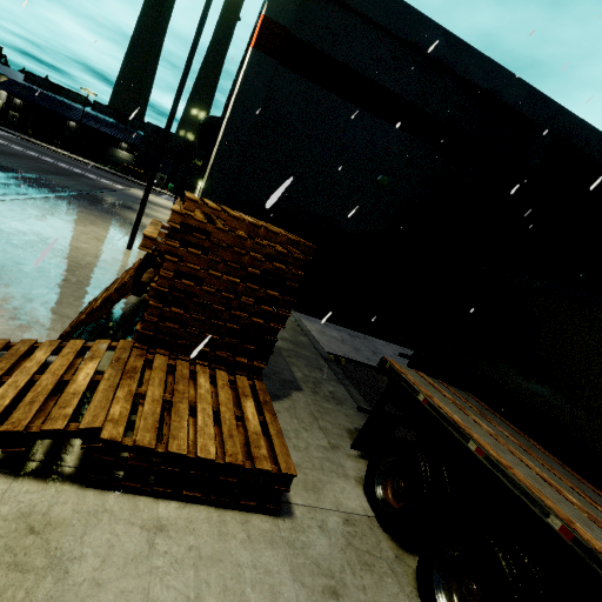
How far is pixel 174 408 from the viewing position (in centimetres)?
411

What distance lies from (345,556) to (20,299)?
6215mm

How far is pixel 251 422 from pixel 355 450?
2282mm

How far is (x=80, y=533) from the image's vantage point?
2.96 metres

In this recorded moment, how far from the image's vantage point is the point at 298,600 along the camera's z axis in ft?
10.7

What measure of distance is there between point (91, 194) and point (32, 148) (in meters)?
28.4

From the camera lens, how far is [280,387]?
708cm

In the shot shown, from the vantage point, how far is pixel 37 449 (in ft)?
11.4

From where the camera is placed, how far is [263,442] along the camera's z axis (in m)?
4.22

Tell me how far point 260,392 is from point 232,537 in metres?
2.02

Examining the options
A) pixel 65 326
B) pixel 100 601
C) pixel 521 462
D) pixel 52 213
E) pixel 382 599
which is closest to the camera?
pixel 100 601

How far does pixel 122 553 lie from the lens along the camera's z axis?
2964 mm

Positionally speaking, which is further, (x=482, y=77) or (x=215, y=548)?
(x=482, y=77)

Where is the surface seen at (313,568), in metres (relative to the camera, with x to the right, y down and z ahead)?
(0.10, 2.52, 3.63)

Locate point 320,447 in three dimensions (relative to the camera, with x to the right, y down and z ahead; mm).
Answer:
(264, 2171, 5678)

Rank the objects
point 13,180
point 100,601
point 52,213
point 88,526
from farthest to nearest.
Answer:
point 13,180 > point 52,213 > point 88,526 > point 100,601

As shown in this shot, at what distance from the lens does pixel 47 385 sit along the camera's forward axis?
3692 mm

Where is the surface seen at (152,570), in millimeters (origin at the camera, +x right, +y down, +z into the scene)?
(-1177, 2115, 2942)

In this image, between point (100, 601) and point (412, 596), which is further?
point (412, 596)

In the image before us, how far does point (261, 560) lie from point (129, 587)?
1.17 metres

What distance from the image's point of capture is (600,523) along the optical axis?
3.77 meters

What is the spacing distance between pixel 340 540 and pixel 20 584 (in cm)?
290

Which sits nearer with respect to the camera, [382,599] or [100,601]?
[100,601]
